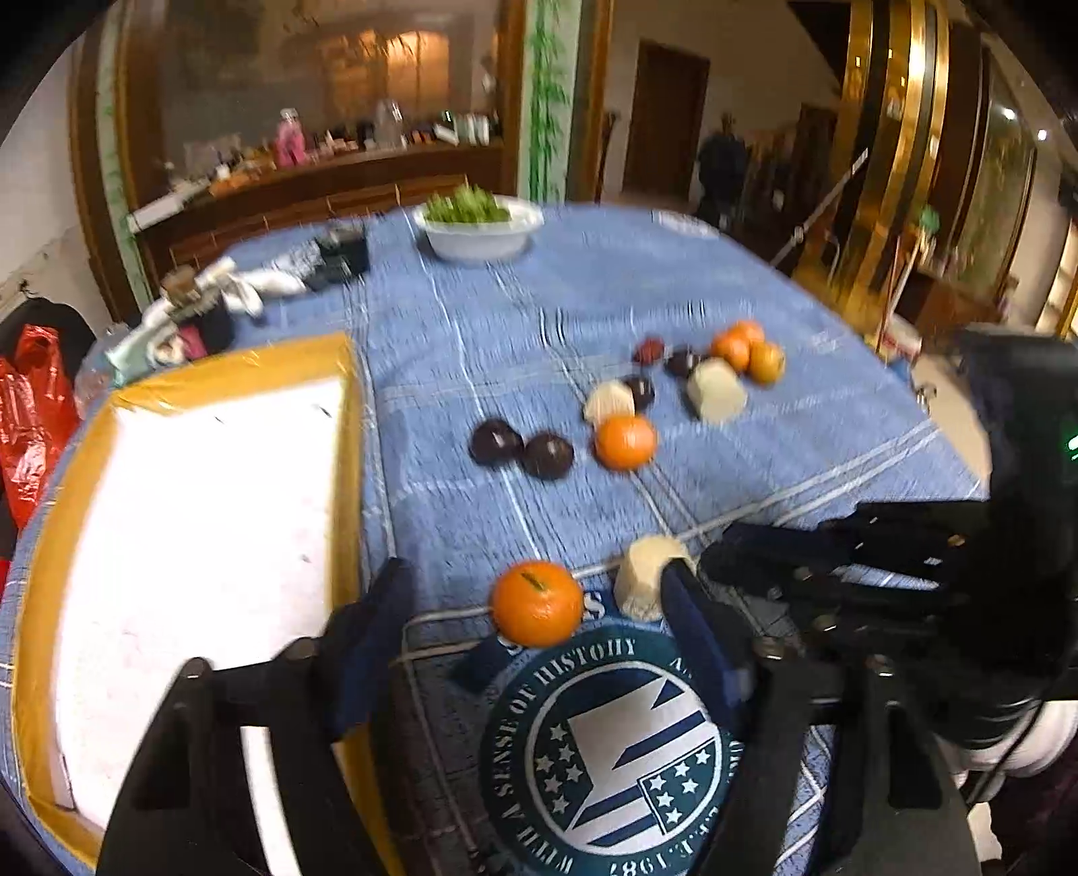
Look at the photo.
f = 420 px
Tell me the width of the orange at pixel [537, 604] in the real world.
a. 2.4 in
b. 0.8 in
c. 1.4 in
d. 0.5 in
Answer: c. 1.4 in
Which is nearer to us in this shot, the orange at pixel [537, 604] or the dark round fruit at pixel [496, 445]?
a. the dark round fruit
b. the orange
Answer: b. the orange
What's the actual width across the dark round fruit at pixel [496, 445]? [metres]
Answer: 0.026 m
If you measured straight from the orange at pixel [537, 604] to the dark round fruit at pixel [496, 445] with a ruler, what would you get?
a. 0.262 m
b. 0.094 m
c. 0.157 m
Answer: b. 0.094 m
